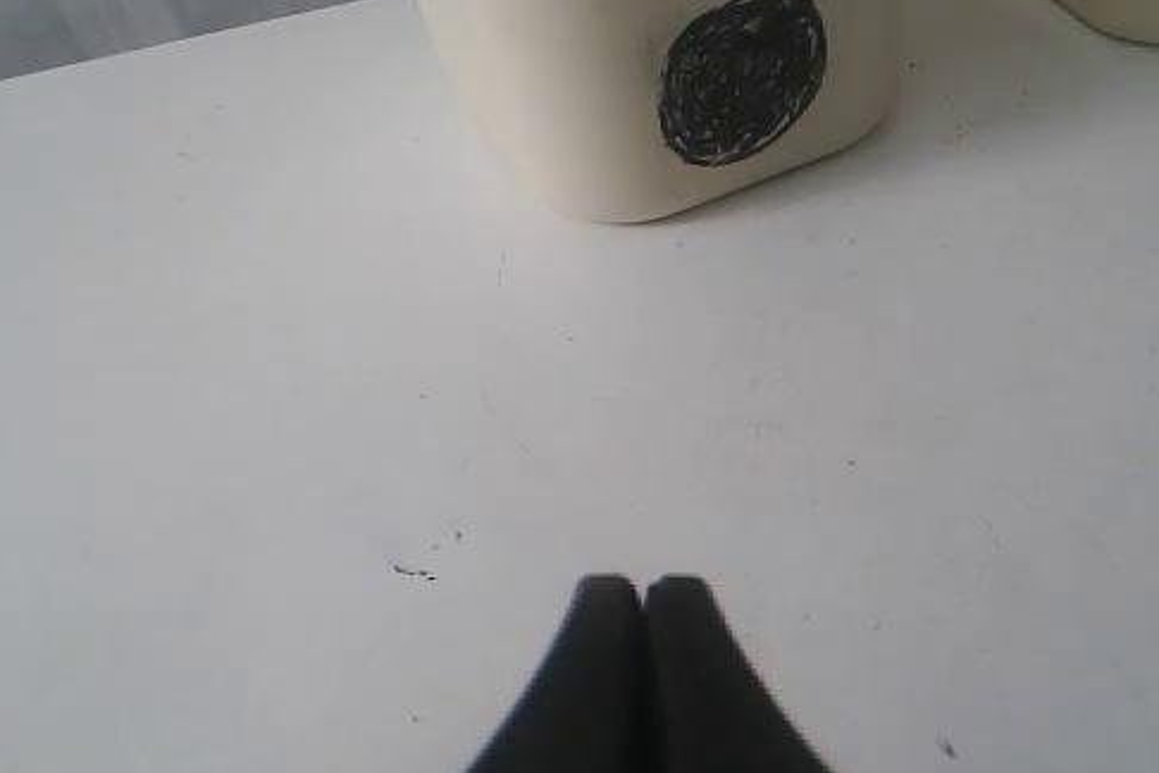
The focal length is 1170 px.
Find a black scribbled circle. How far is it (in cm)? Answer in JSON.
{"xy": [742, 72], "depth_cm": 43.0}
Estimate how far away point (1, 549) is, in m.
0.382
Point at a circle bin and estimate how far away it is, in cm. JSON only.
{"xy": [659, 5], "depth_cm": 39.8}
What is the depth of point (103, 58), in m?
0.705
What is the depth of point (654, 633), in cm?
10.2
